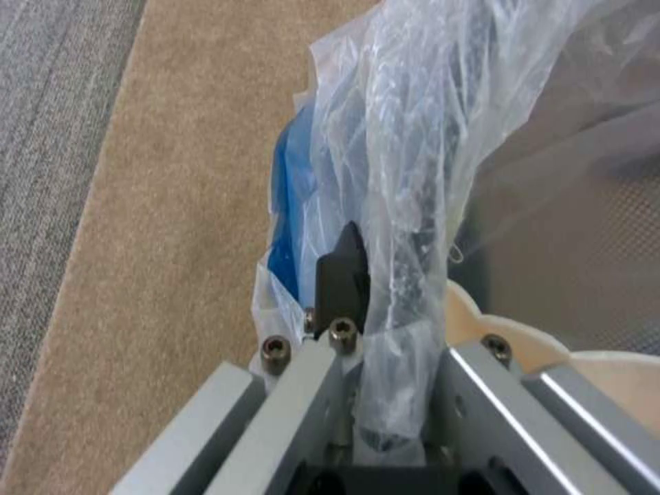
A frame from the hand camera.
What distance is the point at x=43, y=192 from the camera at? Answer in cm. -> 42.1 centimetres
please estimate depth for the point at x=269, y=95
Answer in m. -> 0.503 metres
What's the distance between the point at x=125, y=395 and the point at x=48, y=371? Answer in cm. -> 8.4 centimetres
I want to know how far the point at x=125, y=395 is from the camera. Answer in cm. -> 35.1 centimetres
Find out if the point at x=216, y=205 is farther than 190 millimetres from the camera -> yes
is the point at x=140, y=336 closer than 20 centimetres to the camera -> no
